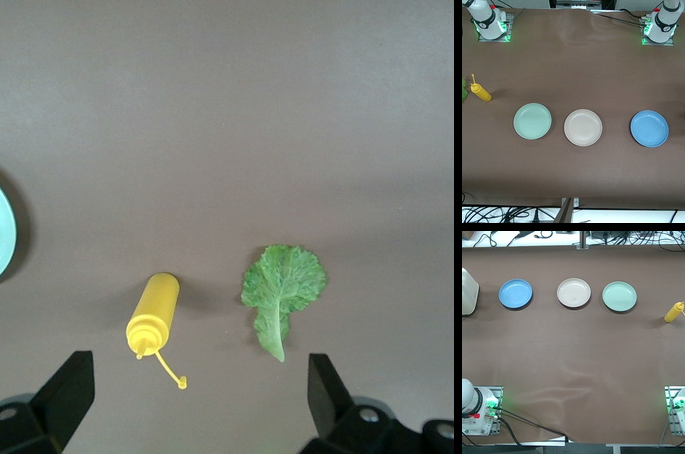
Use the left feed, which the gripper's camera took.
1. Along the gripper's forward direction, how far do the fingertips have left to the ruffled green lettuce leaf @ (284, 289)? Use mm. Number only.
354
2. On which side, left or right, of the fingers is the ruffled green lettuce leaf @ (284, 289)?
right
